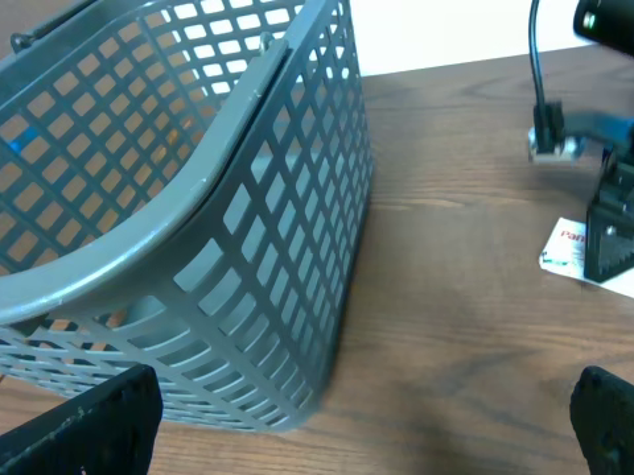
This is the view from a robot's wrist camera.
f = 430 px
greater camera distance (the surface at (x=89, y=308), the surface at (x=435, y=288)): The surface at (x=435, y=288).
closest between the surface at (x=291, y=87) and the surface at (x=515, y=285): The surface at (x=291, y=87).
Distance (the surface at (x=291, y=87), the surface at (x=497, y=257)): 28.2 cm.
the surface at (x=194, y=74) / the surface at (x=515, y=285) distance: 45.0 cm.
